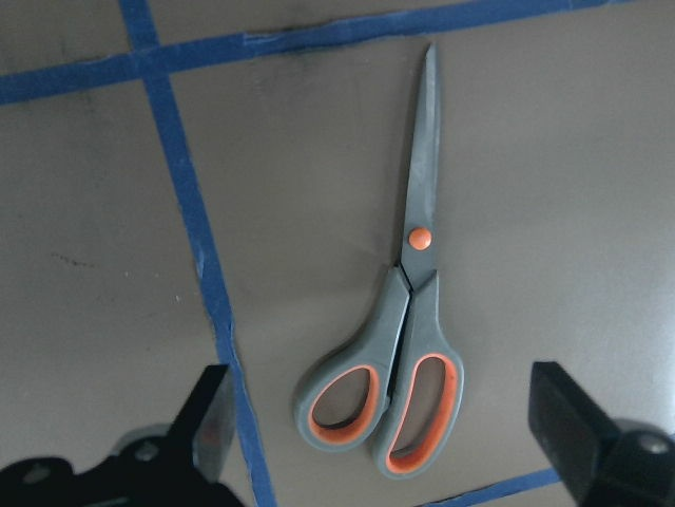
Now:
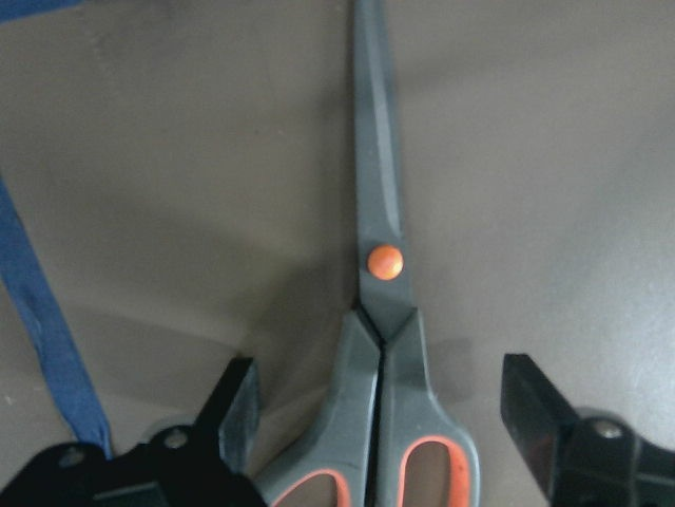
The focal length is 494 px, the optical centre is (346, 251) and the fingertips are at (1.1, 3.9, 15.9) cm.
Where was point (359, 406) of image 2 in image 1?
[391, 328]
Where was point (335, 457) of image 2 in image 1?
[372, 359]
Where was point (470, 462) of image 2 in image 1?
[459, 374]
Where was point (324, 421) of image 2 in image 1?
[367, 335]
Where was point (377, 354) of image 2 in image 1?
[407, 297]
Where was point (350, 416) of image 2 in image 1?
[385, 334]
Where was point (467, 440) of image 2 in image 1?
[458, 360]
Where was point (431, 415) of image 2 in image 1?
[437, 340]
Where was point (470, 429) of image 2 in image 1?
[461, 353]
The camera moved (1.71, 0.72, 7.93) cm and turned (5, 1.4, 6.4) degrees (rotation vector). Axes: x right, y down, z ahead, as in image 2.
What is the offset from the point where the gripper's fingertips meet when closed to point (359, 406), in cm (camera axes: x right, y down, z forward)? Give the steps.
Match in image 1: (391, 328)
Lens distortion: small
Without the rotation = (391, 328) rotated by (-5, -1.4, -6.4) degrees = (390, 368)
Disparity in y = 368 - 406 = -38 px
Pixels from centre = 368 - 251 = 117 px
Depth = (focal length × move down - pixels from centre × move ahead) / disparity = (494 × 0.72 - 117 × 7.93) / (-38) = (355.68 - 927.81) / (-38) = -572.13 / (-38) = 15.1 cm
Right of the camera = (x - centre x) × depth / focal length = (359 - 346) × 15.1 / 494 = 0.4 cm
Down from the camera = (y - centre y) × depth / focal length = (406 - 251) × 15.1 / 494 = 4.7 cm
From the fingertips = (right, down, depth) - fingertips = (0.4, 4.7, 15.1) - (1.1, 3.9, 15.9) = (-0.7, 0.8, -0.8) cm
Would closing now pinch that exact spot? yes
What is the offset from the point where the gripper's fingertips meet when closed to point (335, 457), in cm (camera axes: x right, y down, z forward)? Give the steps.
Match in image 1: (372, 359)
Lens distortion: small
Without the rotation = (372, 359) rotated by (-5, -1.4, -6.4) degrees = (375, 402)
Disparity in y = 402 - 457 = -55 px
Pixels from centre = 402 - 251 = 151 px
Depth = (focal length × move down - pixels from centre × move ahead) / disparity = (494 × 0.72 - 151 × 7.93) / (-55) = (355.68 - 1197.43) / (-55) = -841.75 / (-55) = 15.3 cm
Right of the camera = (x - centre x) × depth / focal length = (335 - 346) × 15.3 / 494 = -0.3 cm
Down from the camera = (y - centre y) × depth / focal length = (457 - 251) × 15.3 / 494 = 6.4 cm
From the fingertips = (right, down, depth) - fingertips = (-0.3, 6.4, 15.3) - (1.1, 3.9, 15.9) = (-1.4, 2.5, -0.6) cm
Would closing now pinch that exact spot? no
